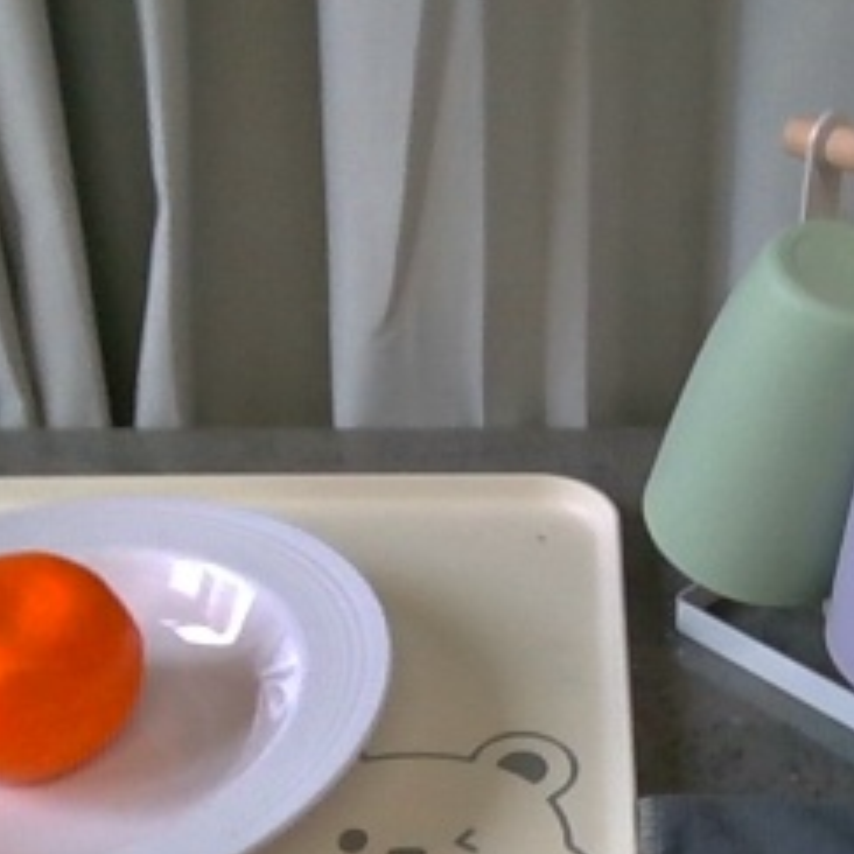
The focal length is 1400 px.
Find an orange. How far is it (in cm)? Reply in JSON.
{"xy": [15, 652], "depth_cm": 42.9}
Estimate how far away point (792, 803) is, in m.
0.426
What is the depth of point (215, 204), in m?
0.617
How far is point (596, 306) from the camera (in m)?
0.635
